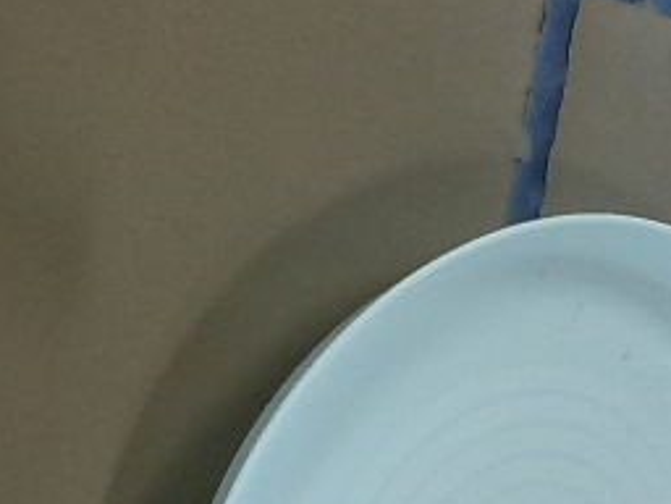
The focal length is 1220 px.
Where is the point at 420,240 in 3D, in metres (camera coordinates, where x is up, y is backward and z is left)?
(0.003, -0.264, -0.018)

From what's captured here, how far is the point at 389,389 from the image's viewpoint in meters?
0.26

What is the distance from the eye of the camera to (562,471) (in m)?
0.29

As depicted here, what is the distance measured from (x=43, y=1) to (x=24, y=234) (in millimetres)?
43

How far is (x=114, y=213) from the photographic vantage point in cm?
23.0

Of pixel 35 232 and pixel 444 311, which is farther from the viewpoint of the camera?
pixel 444 311

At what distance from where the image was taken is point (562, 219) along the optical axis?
0.847ft

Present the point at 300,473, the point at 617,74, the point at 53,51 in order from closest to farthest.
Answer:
1. the point at 53,51
2. the point at 300,473
3. the point at 617,74

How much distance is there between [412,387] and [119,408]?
0.211ft

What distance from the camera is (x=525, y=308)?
274mm

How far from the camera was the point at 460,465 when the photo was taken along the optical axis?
0.892ft

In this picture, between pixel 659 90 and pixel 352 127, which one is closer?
pixel 352 127

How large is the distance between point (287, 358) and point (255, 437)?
0.072ft

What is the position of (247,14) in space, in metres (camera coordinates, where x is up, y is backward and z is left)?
(0.047, -0.239, 0.017)

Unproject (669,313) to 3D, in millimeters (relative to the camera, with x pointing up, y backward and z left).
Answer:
(-15, -292, -80)

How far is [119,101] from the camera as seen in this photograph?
229 mm

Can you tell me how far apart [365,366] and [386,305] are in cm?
1.7

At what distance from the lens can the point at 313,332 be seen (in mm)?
253

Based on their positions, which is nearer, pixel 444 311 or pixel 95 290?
pixel 95 290

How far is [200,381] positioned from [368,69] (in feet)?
0.24

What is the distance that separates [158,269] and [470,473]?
0.286ft

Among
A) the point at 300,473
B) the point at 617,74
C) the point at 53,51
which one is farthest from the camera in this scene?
the point at 617,74

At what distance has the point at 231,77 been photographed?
239 mm
